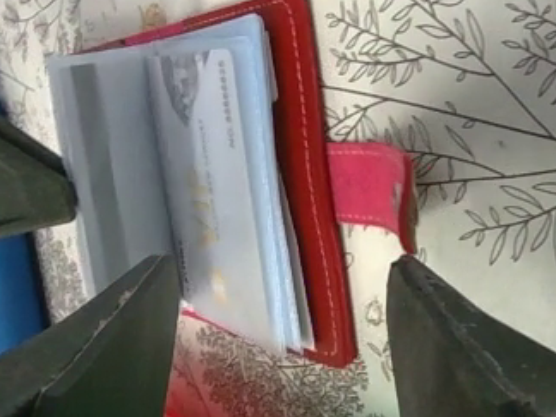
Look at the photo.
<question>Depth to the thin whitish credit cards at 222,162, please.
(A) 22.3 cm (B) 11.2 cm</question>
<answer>(A) 22.3 cm</answer>
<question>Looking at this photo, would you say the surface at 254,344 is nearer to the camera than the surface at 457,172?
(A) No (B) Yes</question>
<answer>(A) No</answer>
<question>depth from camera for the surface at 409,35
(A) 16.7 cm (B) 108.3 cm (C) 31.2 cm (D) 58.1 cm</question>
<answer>(A) 16.7 cm</answer>
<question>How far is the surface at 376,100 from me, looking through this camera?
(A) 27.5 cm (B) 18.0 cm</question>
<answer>(B) 18.0 cm</answer>
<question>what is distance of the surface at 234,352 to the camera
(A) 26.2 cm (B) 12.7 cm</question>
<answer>(A) 26.2 cm</answer>
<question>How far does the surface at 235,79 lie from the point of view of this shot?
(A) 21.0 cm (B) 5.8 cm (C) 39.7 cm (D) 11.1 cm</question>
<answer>(A) 21.0 cm</answer>
